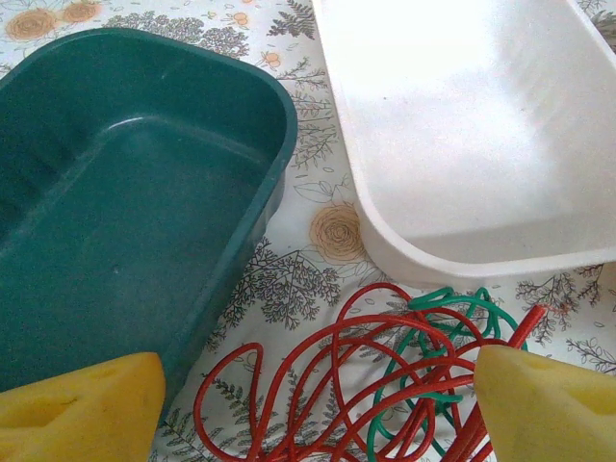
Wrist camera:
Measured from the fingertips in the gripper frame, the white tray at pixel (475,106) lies 12.0 cm right, 3.5 cm up and 22.0 cm forward.
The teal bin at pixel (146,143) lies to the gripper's left.
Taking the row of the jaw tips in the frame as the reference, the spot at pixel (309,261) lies above it.
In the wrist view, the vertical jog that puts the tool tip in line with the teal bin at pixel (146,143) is 1.4 cm up.
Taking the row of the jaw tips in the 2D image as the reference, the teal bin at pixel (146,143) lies above it.
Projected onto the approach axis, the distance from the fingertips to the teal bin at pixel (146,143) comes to 18.9 cm.
